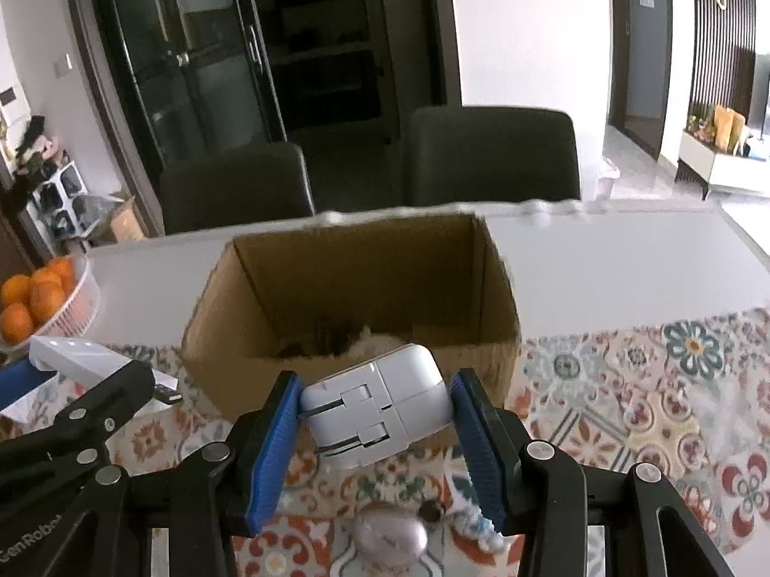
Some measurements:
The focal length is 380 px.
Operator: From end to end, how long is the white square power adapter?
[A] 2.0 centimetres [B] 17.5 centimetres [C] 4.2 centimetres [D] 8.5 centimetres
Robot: [C]
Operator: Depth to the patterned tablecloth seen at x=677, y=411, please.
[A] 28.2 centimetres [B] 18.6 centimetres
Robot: [A]
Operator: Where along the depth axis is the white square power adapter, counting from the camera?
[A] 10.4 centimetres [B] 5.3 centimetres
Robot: [A]
